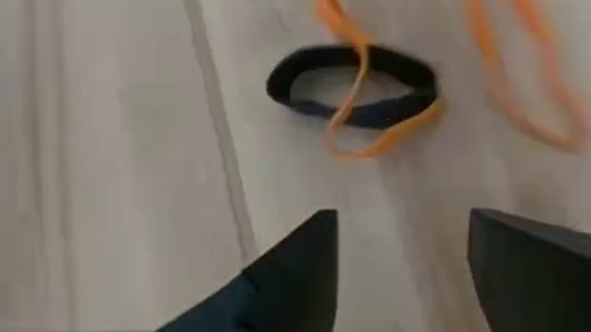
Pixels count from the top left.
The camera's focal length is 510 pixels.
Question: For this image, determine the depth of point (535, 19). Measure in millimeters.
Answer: 160 mm

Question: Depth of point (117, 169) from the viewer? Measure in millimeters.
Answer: 207 mm

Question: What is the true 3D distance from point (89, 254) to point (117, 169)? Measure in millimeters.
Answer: 34 mm

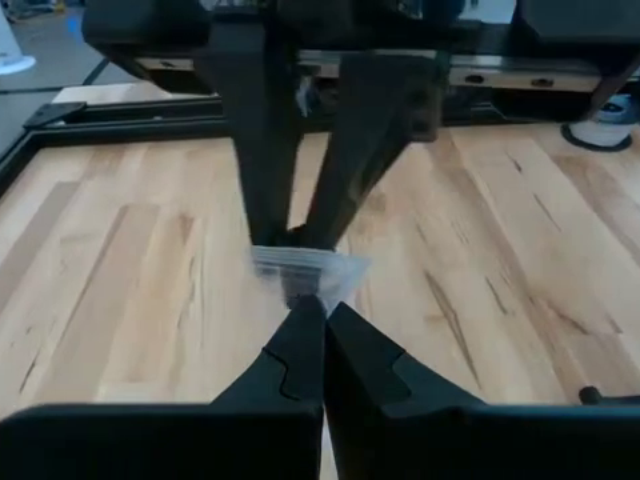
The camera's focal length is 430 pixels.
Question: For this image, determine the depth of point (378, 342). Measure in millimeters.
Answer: 79 mm

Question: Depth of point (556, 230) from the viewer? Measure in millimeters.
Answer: 387 mm

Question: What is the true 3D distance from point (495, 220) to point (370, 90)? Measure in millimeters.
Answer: 299 mm

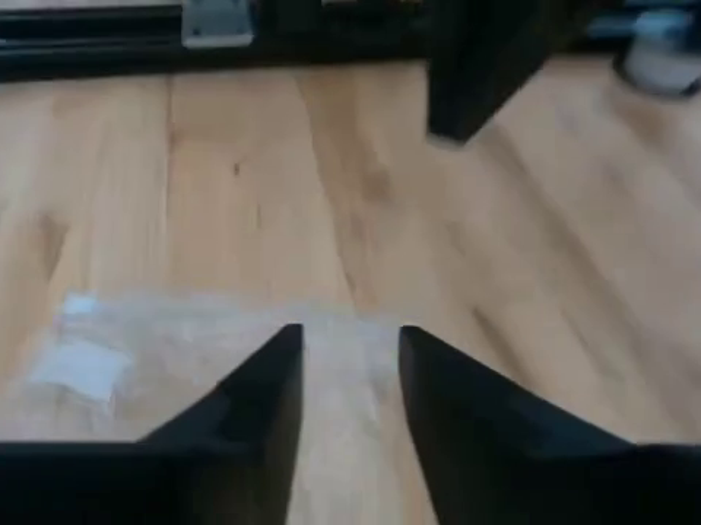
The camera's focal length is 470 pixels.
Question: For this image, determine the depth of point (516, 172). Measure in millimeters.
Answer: 301 mm

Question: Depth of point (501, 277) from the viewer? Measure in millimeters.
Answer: 245 mm

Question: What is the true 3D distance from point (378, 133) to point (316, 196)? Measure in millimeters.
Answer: 75 mm

